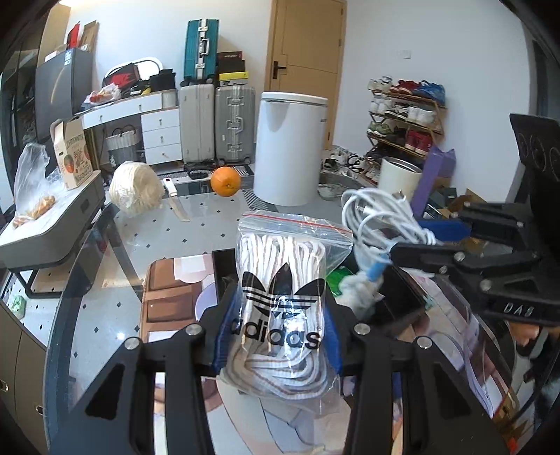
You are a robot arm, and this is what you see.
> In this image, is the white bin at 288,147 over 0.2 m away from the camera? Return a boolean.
true
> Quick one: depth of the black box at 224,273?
0.211 m
